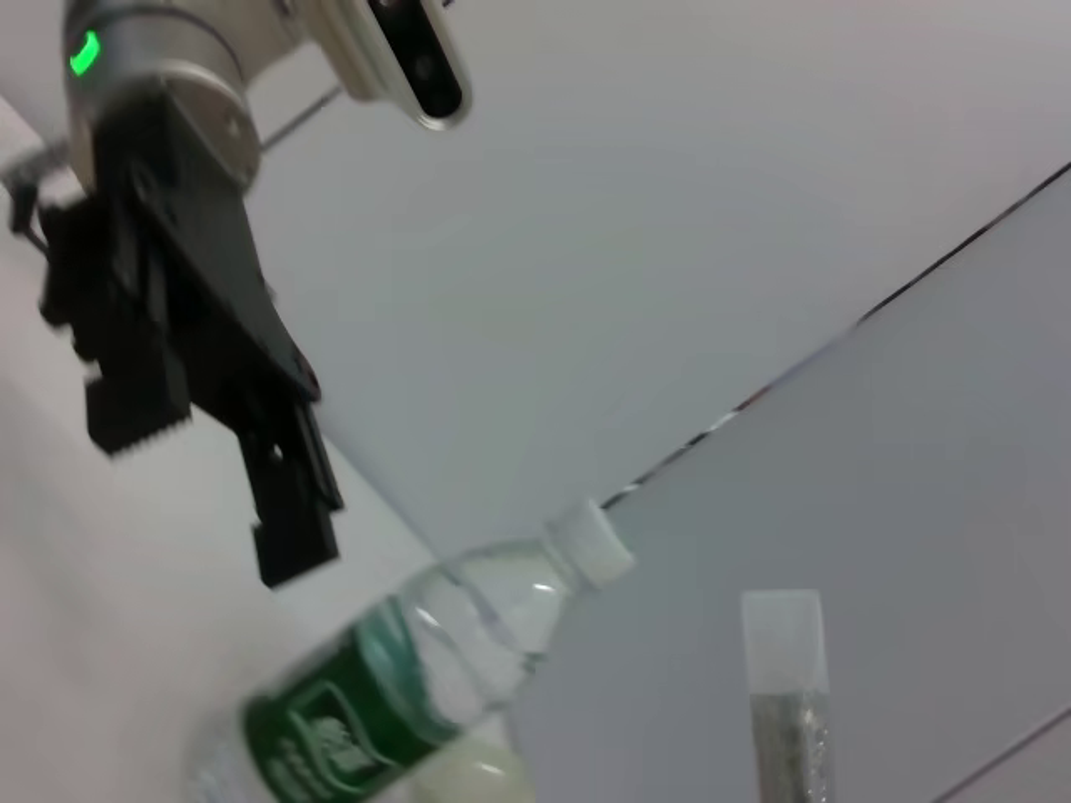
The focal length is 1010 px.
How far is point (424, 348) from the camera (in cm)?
80.6
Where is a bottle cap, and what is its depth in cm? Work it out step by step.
Location: (581, 531)
Edge pixels: (567, 509), (613, 579)
Apparent size = √((613 − 567)² + (579 − 509)²) = 84 px
Physical size ≈ 3.0 cm
Distance from the camera = focal length × physical size ÷ apparent size = 1010 × 3.0 ÷ 84 = 36.1 cm
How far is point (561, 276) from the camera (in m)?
0.80
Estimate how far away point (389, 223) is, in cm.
77.0
